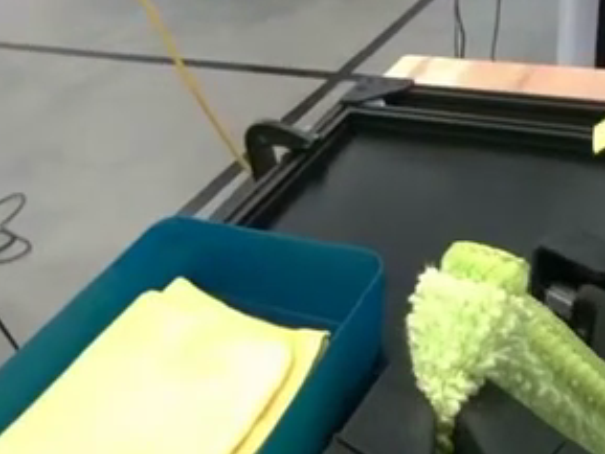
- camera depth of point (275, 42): 138.9 inches.
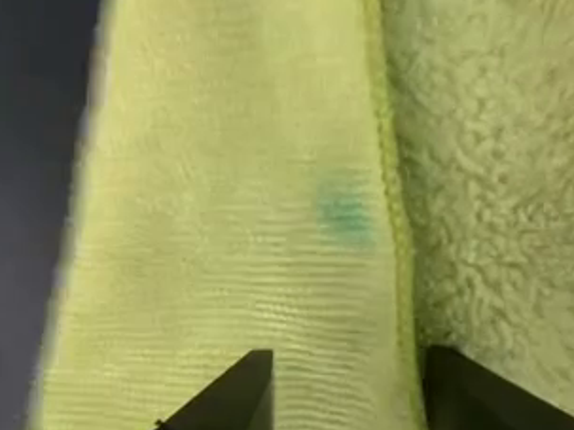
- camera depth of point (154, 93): 4.6 inches.
